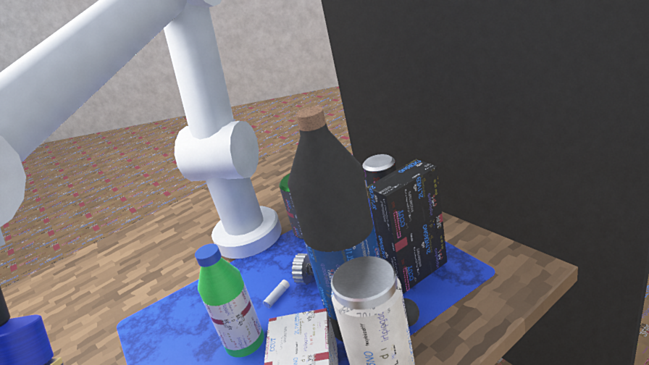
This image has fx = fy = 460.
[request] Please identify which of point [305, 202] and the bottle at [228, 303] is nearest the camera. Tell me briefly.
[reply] Closer: point [305, 202]
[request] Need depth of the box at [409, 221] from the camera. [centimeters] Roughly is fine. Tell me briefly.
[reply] 62cm or so.
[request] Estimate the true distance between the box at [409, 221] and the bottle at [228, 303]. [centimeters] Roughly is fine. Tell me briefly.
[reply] Around 26cm, point to point.
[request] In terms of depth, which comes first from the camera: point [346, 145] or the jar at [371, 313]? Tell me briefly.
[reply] Closer: the jar at [371, 313]
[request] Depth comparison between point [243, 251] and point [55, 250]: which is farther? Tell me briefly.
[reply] Point [55, 250] is more distant.
